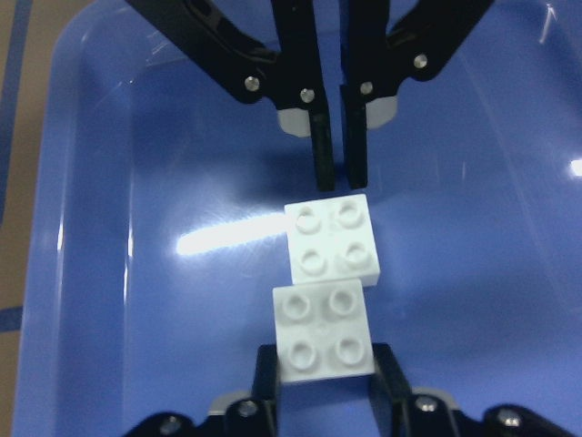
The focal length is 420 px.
the white block at (x=324, y=343) distance from fingertips - 2.7 cm
